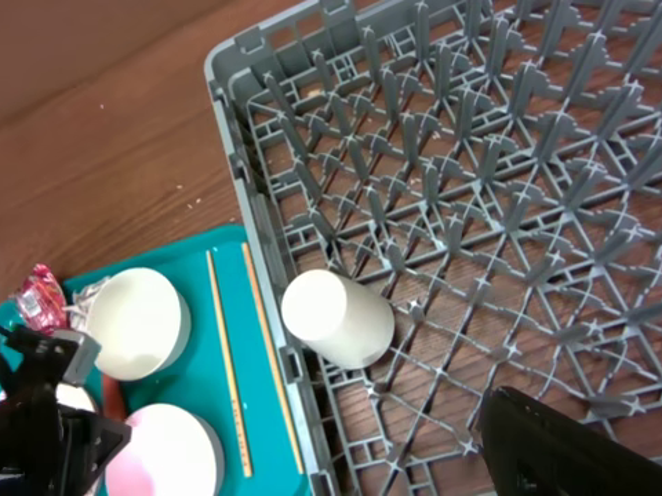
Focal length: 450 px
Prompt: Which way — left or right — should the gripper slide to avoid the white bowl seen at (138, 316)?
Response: Right

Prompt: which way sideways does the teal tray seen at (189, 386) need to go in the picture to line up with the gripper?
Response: Right

